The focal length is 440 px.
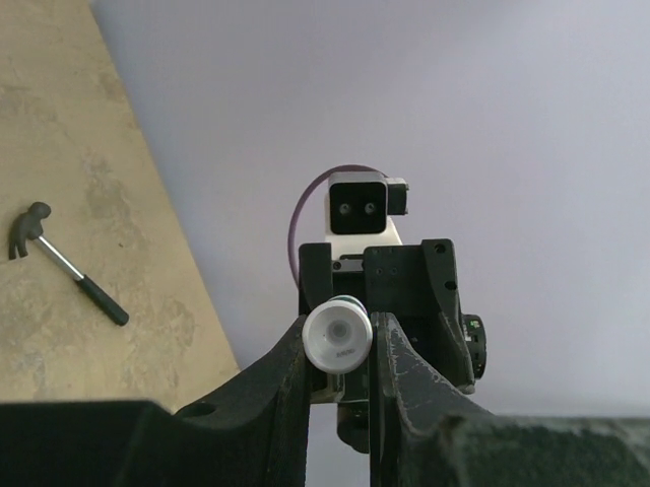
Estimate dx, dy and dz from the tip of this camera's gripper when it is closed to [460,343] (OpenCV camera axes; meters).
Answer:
(0.061, 0.025, 0.067)

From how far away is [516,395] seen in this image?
782mm

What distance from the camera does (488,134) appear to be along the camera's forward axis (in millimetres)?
676

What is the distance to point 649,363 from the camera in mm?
727

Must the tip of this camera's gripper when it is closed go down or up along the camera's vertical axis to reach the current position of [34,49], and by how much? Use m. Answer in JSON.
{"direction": "up", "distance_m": 0.253}

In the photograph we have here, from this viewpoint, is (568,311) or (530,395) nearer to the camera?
(568,311)

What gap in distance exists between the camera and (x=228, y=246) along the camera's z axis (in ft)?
2.598

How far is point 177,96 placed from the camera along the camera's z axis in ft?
2.421

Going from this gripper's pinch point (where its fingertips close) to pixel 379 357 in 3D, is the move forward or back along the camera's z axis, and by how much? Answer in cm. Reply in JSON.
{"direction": "back", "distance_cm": 4.2}

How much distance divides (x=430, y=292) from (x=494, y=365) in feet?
1.953

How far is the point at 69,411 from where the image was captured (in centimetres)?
3.5

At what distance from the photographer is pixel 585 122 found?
644mm

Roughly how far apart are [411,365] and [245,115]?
69.3 cm

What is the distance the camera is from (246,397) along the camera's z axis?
0.079m

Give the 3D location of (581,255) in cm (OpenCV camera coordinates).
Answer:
(43.7, 2.0, 69.7)

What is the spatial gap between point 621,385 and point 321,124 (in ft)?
2.355

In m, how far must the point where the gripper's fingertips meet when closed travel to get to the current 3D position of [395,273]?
0.150

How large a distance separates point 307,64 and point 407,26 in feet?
0.544

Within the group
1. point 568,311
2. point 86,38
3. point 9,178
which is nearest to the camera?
point 9,178

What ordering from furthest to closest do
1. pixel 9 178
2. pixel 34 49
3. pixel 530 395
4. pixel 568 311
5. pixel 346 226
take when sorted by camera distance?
pixel 530 395 > pixel 568 311 > pixel 34 49 > pixel 9 178 > pixel 346 226

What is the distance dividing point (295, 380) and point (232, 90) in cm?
70.6

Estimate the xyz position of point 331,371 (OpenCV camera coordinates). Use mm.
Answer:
(2, 35, 118)

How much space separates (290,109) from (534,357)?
0.612 meters

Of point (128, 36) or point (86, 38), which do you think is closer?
point (86, 38)

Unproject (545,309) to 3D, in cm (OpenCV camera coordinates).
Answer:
(39.1, 11.8, 73.2)

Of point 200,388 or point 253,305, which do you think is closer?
point 200,388

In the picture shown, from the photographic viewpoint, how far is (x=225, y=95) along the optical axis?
72.7 centimetres
